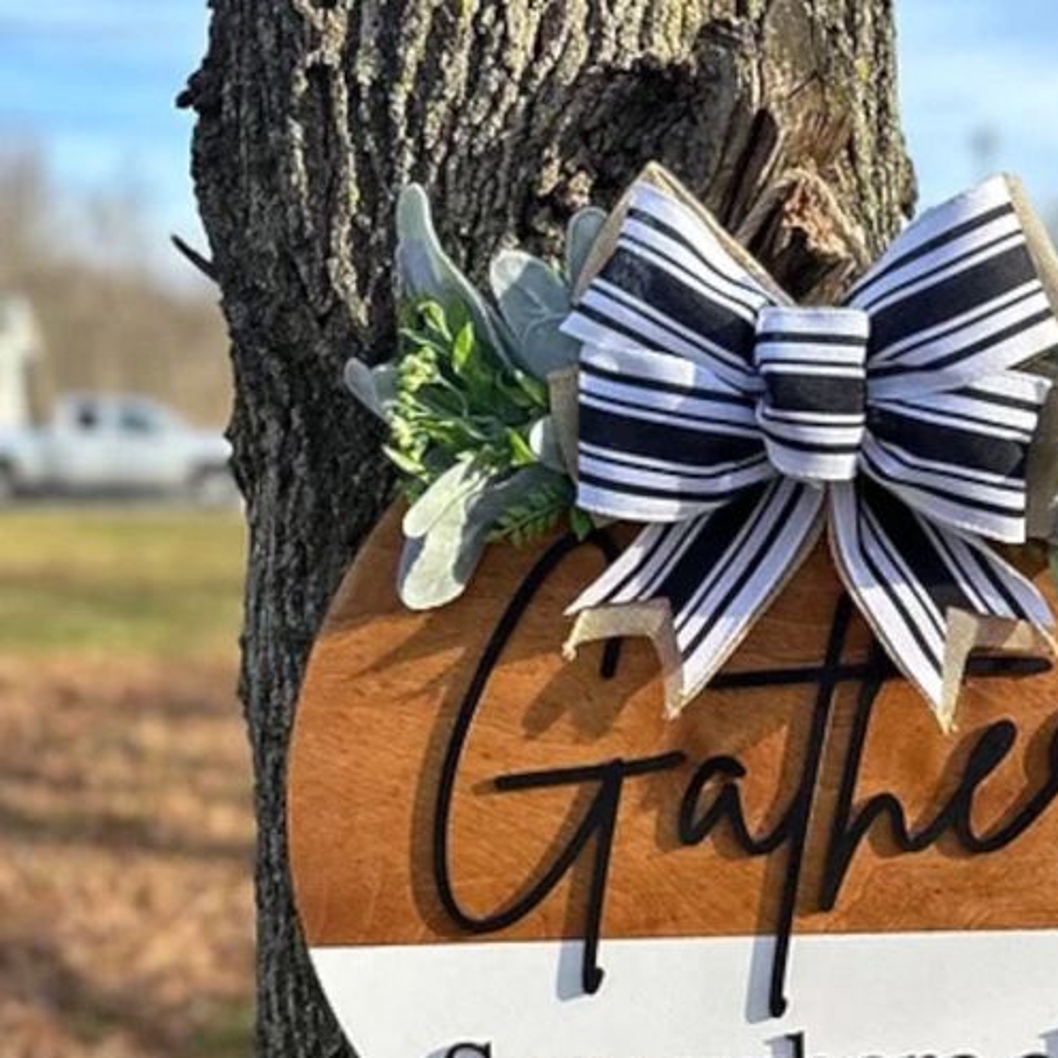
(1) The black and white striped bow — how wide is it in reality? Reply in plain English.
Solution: The black and white striped bow: about 0.19 m.
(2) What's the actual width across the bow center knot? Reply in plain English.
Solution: It measures about 0.04 m.
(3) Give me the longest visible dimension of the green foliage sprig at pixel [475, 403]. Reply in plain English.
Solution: Around 0.17 m long.
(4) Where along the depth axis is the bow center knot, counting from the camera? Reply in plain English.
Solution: 1.20 m from the camera.
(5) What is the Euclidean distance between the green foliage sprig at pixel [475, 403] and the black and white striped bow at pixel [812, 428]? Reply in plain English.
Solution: About 0.16 m apart.
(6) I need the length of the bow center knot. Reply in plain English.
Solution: That's around 0.07 m.
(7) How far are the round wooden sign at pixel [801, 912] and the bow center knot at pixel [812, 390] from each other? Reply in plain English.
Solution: My estimate is 0.24 m.
